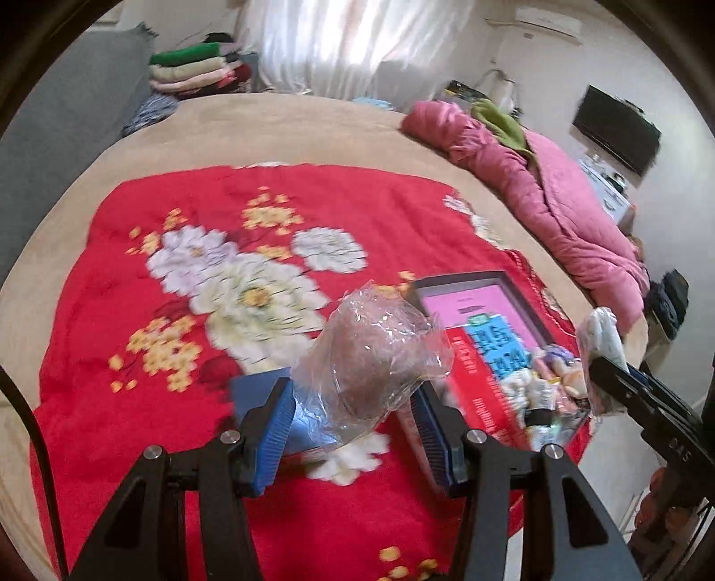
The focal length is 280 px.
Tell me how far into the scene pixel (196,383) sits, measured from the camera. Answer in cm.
Looks like 24.2 centimeters.
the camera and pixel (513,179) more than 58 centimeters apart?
Yes
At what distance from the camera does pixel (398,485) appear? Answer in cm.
About 22.9 centimeters from the camera.
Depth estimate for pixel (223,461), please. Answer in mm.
The depth is 63 millimeters.
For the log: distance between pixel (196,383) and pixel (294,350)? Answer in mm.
Around 113 millimeters, point to point.
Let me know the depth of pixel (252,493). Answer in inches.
2.4 inches, roughly.
